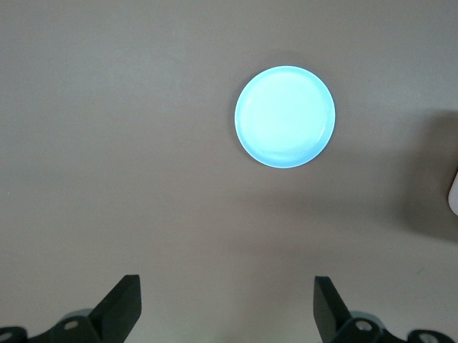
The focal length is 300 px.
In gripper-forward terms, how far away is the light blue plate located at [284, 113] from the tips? 41 cm
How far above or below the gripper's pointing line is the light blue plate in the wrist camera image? 16 cm up
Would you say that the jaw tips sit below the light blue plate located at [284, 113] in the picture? Yes
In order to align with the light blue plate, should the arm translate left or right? Right
